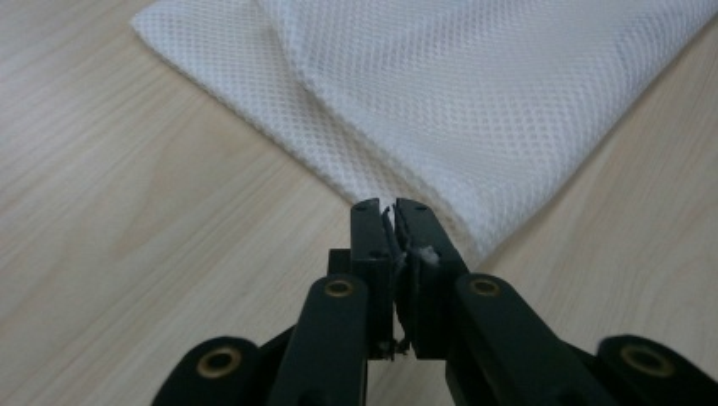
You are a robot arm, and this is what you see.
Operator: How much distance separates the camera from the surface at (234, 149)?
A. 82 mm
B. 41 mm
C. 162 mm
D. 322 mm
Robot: C. 162 mm
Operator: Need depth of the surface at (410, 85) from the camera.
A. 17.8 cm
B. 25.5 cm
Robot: A. 17.8 cm
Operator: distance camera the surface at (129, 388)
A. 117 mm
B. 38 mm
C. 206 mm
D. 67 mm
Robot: A. 117 mm
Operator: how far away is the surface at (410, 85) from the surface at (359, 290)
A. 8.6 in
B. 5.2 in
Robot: B. 5.2 in
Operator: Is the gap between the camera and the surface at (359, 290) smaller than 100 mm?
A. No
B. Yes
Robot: B. Yes
